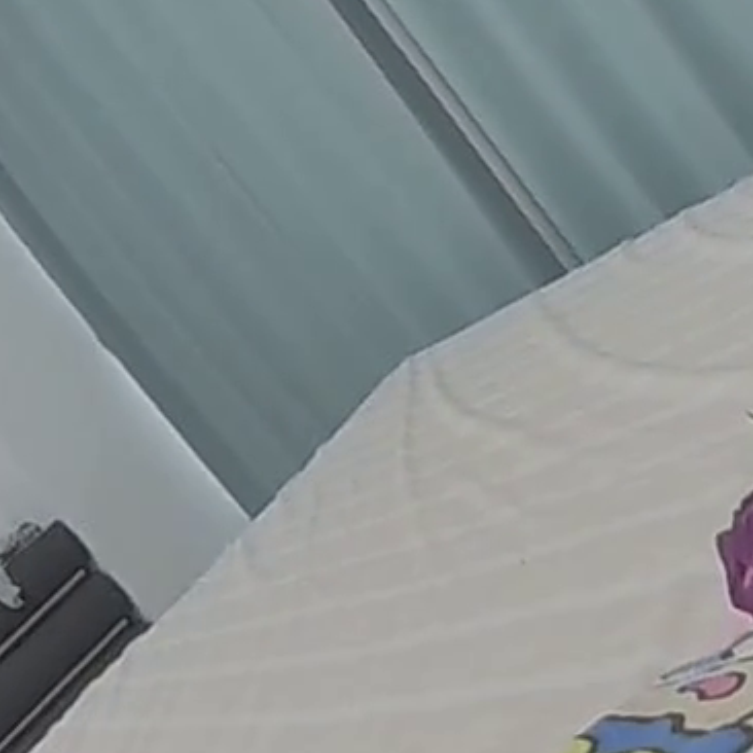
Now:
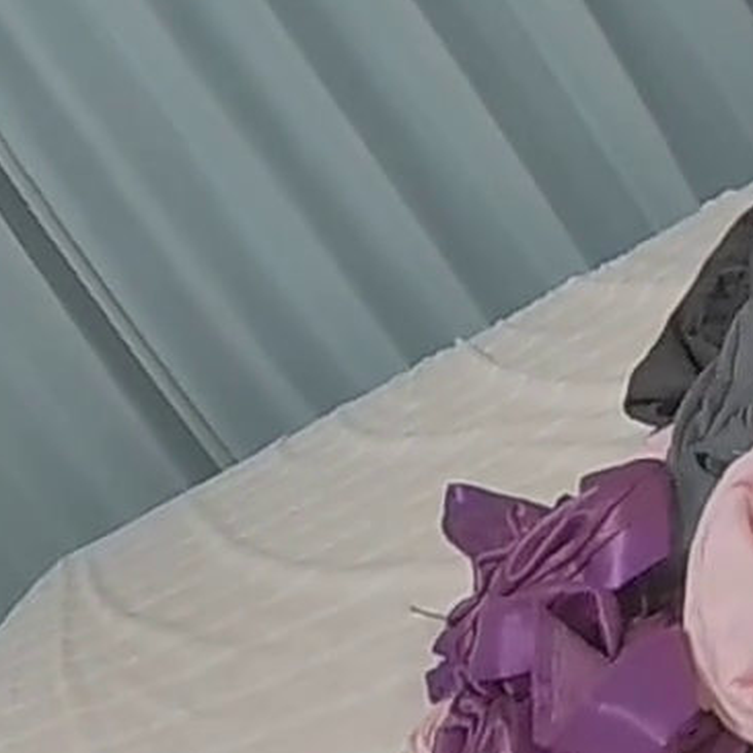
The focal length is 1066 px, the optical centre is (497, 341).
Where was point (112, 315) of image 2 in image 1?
[457, 120]
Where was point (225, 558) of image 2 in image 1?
[565, 359]
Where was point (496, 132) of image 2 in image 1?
out of view
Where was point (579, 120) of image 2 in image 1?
out of view
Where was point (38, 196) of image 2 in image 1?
[381, 4]
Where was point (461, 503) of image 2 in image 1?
out of view
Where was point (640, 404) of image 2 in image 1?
out of view
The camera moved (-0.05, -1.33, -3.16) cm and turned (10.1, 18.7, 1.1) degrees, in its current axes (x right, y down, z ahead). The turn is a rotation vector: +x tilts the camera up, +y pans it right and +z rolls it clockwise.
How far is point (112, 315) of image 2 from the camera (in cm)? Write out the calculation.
Same point in image 1: (457, 120)
Lens distortion: too large to triangulate
Estimated depth ≈ 193.4 cm
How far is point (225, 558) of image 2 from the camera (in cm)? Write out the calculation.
Same point in image 1: (565, 359)
Lens distortion: too large to triangulate
Estimated depth ≈ 121.1 cm
